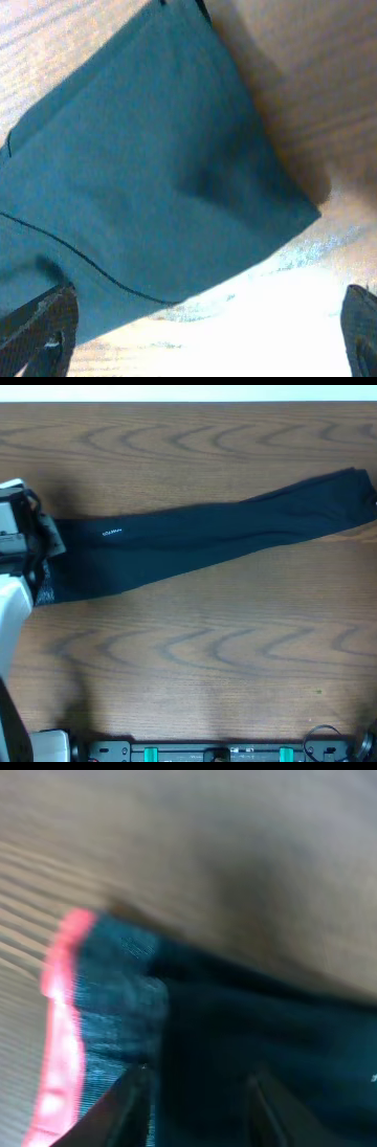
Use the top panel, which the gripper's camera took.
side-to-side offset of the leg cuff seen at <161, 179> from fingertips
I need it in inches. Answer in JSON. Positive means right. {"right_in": -0.9}
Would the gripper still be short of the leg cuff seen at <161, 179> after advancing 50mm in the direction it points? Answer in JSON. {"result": true}
